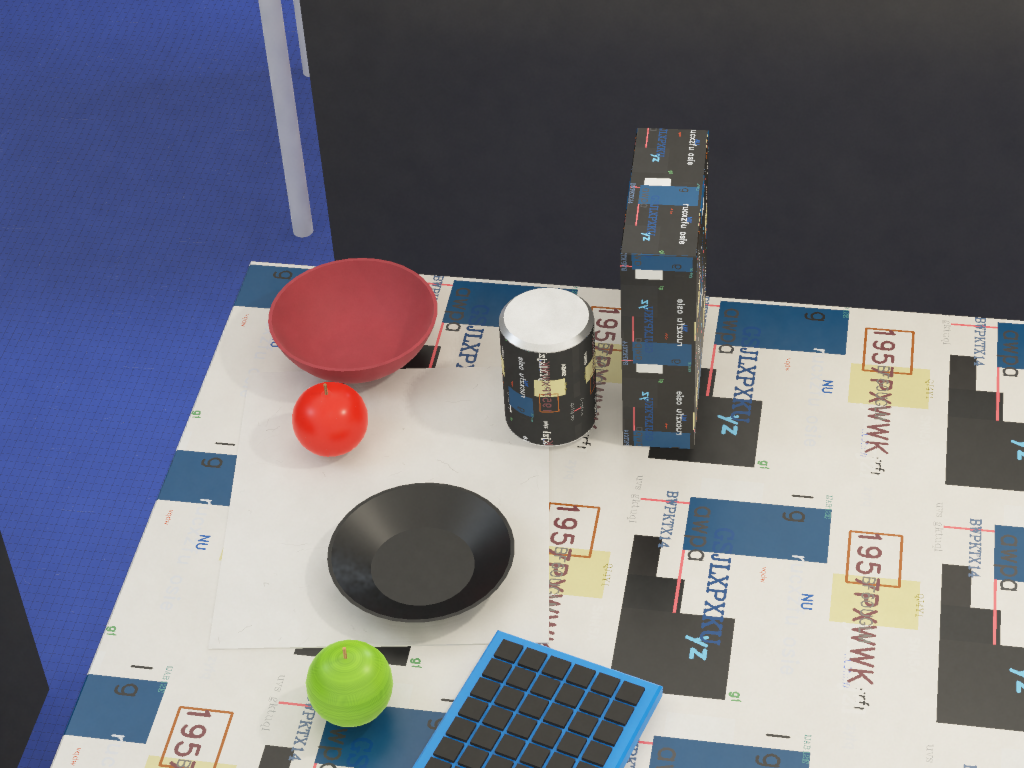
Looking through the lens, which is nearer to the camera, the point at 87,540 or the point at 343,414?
the point at 343,414

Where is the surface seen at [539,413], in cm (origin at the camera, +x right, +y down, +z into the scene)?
(2.2, 2.3, 169.1)

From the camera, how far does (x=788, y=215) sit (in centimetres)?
211.1

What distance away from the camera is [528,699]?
4.973 ft

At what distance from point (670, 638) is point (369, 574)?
0.232 meters

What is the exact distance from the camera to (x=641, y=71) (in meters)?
2.023

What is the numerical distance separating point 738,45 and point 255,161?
127.4cm

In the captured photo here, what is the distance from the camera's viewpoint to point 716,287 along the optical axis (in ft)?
7.187

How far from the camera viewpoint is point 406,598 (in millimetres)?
1606

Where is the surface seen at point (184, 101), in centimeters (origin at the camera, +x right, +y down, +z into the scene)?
(-49.1, -42.4, 323.5)

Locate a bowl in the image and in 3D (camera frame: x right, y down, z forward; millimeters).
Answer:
(353, 319), at (-135, -55, 1834)

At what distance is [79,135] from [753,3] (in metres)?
1.503

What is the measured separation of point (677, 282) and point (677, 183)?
0.292 feet

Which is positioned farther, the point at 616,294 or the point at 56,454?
the point at 56,454

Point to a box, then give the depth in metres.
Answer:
(664, 287), 1.599 metres

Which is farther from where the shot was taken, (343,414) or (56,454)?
(56,454)

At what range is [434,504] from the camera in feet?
5.451

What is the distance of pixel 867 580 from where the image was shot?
1605 mm

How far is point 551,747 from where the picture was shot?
4.875ft
